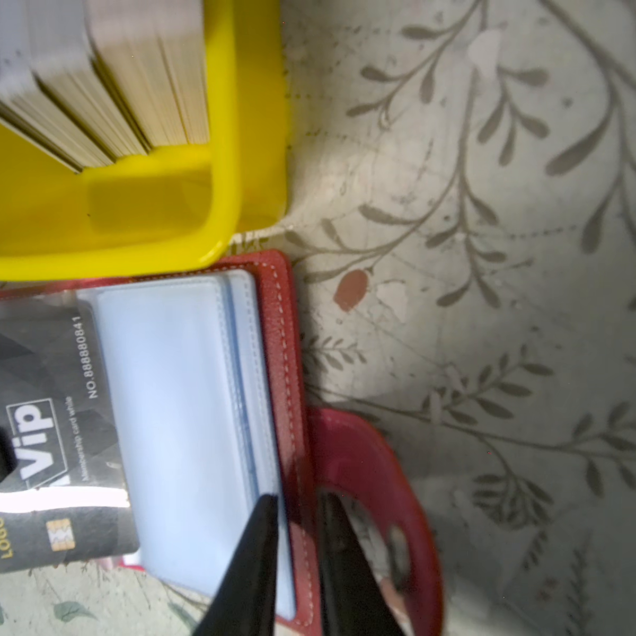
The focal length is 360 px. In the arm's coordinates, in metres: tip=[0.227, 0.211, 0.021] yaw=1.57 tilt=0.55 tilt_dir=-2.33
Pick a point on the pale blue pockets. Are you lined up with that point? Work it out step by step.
Pale blue pockets: at (183, 413)
Where the gripper would land: (299, 508)
Error right in the picture ≈ -0.035 m
Error up in the picture ≈ 0.021 m
Picture right, in the arm's axes = (cos(yaw), sin(yaw)) = (cos(1.57), sin(1.57)) = (0.001, 1.000)
Picture up, in the arm's axes = (-sin(yaw), cos(yaw)) = (-1.000, 0.001)
Move = error right · picture right + error up · picture up = -0.035 · (0.001, 1.000) + 0.021 · (-1.000, 0.001) = (-0.021, -0.035) m
Goal = tip + move = (0.227, 0.211) + (-0.021, -0.035) = (0.206, 0.176) m
Length of the move = √((-0.021)² + (-0.035)²) = 0.041 m
Lined up (within 0.02 m)? 0.041 ≥ 0.02, so no
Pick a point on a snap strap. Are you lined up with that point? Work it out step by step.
Snap strap: at (376, 467)
Where the gripper would land: (299, 508)
Error right in the picture ≈ 0.020 m
Error up in the picture ≈ 0.013 m
Picture right, in the arm's axes = (cos(yaw), sin(yaw)) = (cos(1.57), sin(1.57)) = (0.001, 1.000)
Picture up, in the arm's axes = (-sin(yaw), cos(yaw)) = (-1.000, 0.001)
Move = error right · picture right + error up · picture up = 0.020 · (0.001, 1.000) + 0.013 · (-1.000, 0.001) = (-0.013, 0.020) m
Goal = tip + move = (0.227, 0.211) + (-0.013, 0.020) = (0.214, 0.231) m
Length of the move = √((-0.013)² + 0.020²) = 0.024 m
Lined up (within 0.02 m)? 0.024 ≥ 0.02, so no
